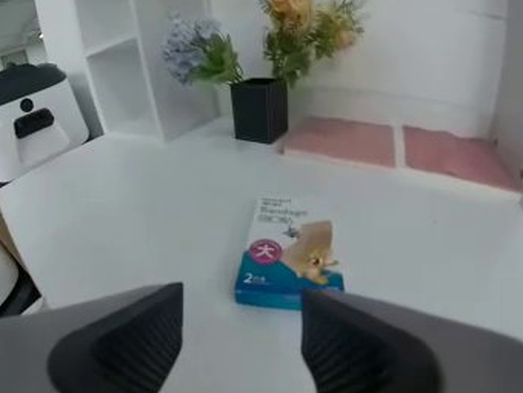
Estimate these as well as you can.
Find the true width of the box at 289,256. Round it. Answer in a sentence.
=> The width across the box at 289,256 works out to 0.09 m.
